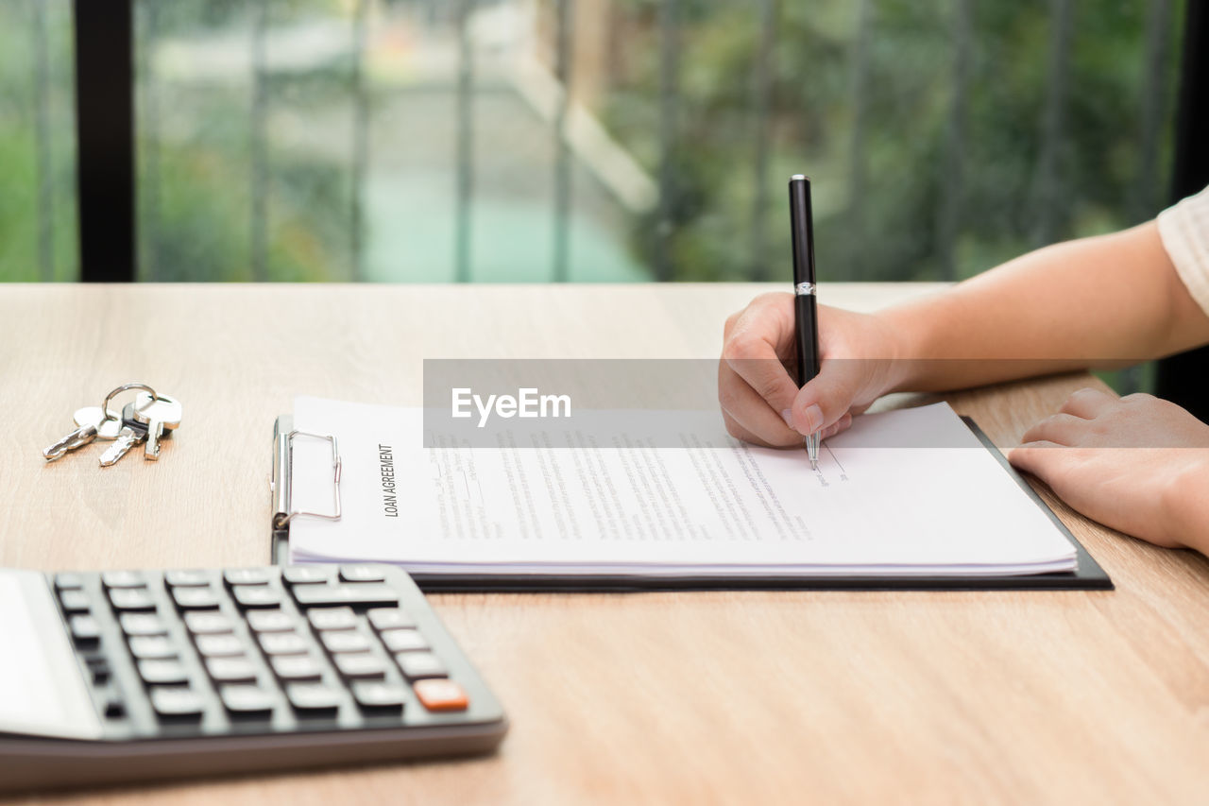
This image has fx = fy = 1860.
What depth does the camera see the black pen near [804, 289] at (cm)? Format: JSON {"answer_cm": 82.1}
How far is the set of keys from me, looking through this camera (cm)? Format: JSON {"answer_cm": 79.4}
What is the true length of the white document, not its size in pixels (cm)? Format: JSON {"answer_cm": 30.6}
